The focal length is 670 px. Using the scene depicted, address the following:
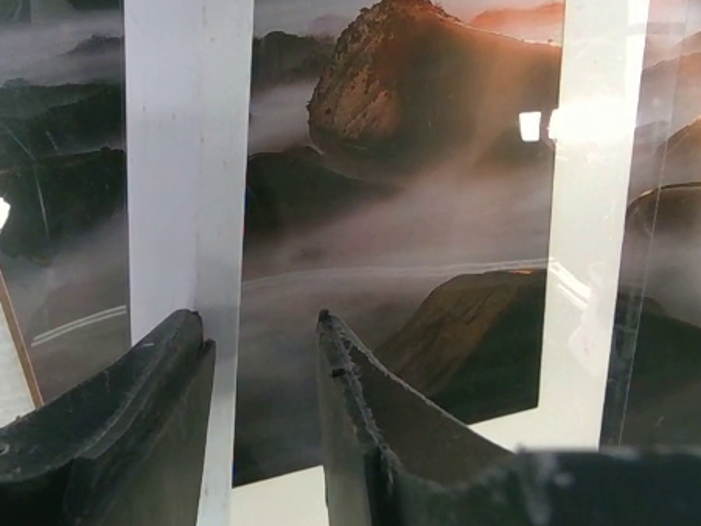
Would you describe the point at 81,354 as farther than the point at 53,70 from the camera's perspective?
Yes

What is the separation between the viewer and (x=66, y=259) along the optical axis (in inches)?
6.32

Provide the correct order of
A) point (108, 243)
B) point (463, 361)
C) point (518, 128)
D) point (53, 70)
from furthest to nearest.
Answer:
1. point (463, 361)
2. point (518, 128)
3. point (108, 243)
4. point (53, 70)

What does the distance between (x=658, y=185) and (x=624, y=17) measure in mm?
54

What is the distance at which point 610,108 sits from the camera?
0.638 ft

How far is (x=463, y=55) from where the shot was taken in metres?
0.17

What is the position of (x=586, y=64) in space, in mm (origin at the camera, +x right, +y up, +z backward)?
(63, 53, -186)

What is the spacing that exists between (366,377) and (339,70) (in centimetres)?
8.9

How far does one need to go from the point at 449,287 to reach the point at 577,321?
50 mm

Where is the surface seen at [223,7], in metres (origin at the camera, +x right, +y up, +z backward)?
(-0.029, 0.058, -0.149)

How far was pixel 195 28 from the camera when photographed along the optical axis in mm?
148

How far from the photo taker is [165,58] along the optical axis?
14.9 cm

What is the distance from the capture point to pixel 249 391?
194mm

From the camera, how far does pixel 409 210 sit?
187 millimetres

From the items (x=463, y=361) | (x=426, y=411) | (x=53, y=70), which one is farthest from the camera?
(x=463, y=361)

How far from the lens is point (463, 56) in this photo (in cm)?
17.3

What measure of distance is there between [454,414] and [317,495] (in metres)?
0.05

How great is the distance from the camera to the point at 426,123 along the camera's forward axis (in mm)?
178

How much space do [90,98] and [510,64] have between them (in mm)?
106

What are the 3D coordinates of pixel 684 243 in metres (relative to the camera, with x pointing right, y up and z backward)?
(0.106, 0.006, -0.226)

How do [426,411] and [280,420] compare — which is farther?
[280,420]

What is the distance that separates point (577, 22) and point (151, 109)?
0.11 meters

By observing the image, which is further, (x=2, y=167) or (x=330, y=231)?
(x=330, y=231)
